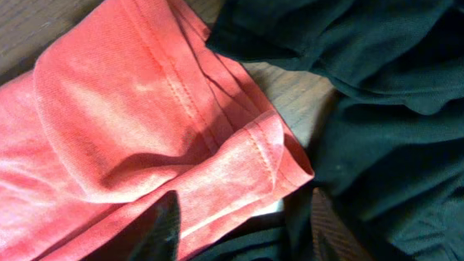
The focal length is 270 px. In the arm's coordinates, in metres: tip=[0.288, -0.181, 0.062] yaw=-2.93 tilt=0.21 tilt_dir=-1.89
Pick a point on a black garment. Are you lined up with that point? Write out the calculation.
Black garment: pixel (398, 29)
Going straight down, the gripper lands at: (234, 154)
Error right in the image ~ 0.077 m
Error up in the image ~ 0.064 m
Image right, in the arm's axes = (cos(yaw), sin(yaw)) = (cos(-2.93), sin(-2.93)) = (-0.978, -0.210)
Image up, in the arm's axes = (-sin(yaw), cos(yaw)) = (0.210, -0.978)
Move = error right * image right + error up * image up = 0.077 * (-0.978, -0.210) + 0.064 * (0.210, -0.978) = (-0.062, -0.079) m
Target = tip + move = (0.288, -0.181) + (-0.062, -0.079) = (0.226, -0.260) m
Length of the move = sqrt((-0.062)**2 + (-0.079)**2) = 0.100 m
Lined up (within 0.02 m)? 0.100 >= 0.02, so no
